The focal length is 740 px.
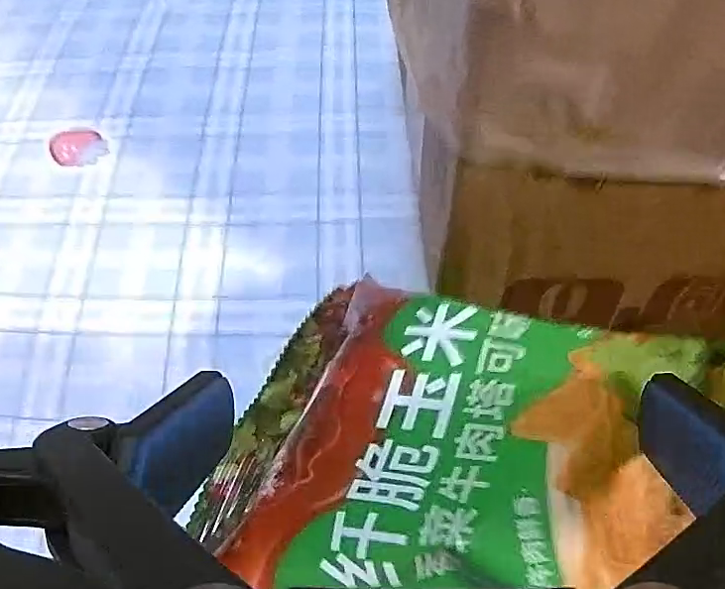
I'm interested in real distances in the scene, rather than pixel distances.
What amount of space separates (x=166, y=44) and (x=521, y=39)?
26.8 centimetres

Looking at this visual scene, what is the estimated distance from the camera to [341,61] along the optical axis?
0.34 meters

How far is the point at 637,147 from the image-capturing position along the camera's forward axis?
15.0 cm

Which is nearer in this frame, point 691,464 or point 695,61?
point 691,464

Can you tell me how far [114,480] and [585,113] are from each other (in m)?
0.11

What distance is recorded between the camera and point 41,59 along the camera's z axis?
0.34m

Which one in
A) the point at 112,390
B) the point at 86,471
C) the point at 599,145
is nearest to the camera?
the point at 86,471

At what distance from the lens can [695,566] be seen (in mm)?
64

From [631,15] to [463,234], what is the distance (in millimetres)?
70

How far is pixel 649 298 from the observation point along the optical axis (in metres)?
0.20

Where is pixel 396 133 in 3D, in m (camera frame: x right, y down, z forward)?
(0.014, -0.068, 0.309)

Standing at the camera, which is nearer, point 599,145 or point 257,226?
point 599,145

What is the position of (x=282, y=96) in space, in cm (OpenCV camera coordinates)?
(-3.7, -8.9, 32.6)

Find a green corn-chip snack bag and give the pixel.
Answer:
(451, 441)

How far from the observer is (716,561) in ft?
0.21

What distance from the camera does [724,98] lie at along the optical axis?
0.14 meters

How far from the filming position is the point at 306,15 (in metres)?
0.37
